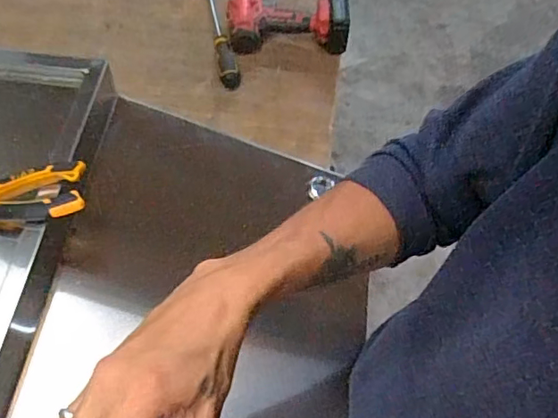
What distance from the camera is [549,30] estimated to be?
7.352ft

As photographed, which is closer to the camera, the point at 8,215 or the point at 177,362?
the point at 177,362

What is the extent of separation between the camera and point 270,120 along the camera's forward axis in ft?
2.903

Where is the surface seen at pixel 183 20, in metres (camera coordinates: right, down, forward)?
(-0.173, -0.337, 0.982)

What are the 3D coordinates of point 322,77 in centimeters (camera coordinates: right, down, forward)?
(7.1, -22.1, 94.4)

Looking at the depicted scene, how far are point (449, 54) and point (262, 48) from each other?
1.273 meters

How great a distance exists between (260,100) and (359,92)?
1.062 meters

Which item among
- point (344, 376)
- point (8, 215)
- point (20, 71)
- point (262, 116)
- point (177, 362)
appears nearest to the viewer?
point (177, 362)

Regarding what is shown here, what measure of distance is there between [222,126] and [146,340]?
614 mm

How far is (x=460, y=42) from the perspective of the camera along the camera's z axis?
6.652 feet

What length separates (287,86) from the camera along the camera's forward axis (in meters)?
0.926

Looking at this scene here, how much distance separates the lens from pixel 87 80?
0.567 m

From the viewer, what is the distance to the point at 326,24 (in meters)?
0.937

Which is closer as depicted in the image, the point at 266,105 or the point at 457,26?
the point at 266,105

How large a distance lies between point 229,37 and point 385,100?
1097 mm

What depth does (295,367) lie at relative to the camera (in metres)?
0.700

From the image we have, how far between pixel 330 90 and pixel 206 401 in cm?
72.0

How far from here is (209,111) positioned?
0.878 metres

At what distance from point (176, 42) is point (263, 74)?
0.170 meters

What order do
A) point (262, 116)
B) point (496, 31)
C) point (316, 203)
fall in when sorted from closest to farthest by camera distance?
point (316, 203)
point (262, 116)
point (496, 31)

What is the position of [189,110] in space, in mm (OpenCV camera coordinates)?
(-145, -159, 875)

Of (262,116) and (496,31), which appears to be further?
(496,31)

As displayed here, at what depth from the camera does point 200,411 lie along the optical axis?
283mm
